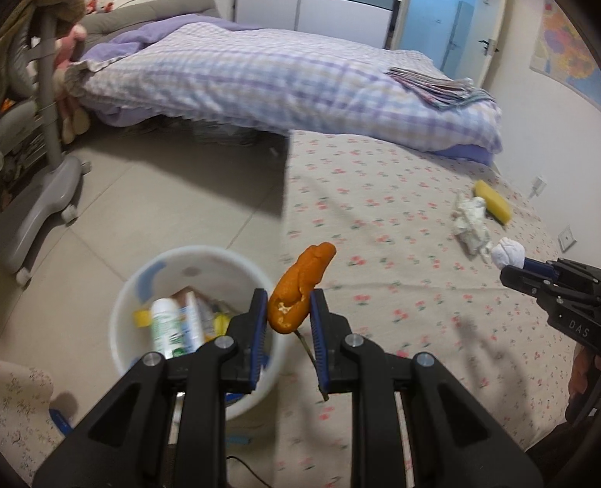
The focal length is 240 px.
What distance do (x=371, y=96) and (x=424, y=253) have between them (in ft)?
1.15

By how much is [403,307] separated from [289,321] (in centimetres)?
15.9

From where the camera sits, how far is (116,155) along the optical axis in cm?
78.5

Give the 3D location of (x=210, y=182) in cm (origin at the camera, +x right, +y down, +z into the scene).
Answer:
(-30.1, -20.6, 74.2)

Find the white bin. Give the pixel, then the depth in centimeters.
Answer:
(143, 276), 22.2 centimeters

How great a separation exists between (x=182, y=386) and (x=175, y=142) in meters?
1.06

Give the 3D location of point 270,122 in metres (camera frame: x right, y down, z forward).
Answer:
(-0.068, -0.286, 0.504)

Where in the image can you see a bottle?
(166,326)

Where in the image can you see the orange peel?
(300,281)

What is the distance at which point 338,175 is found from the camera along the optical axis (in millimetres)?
337

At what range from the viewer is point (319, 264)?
139mm

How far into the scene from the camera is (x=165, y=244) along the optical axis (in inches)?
22.86

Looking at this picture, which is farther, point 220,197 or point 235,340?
point 220,197

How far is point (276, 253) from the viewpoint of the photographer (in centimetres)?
62.2

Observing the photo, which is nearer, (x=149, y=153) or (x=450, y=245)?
(x=450, y=245)

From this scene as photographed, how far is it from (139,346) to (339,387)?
25.4cm

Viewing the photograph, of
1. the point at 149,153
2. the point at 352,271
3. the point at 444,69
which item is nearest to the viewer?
the point at 352,271

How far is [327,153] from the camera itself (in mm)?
371

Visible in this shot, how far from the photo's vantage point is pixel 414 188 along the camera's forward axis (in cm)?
34.4

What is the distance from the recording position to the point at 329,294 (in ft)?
0.76
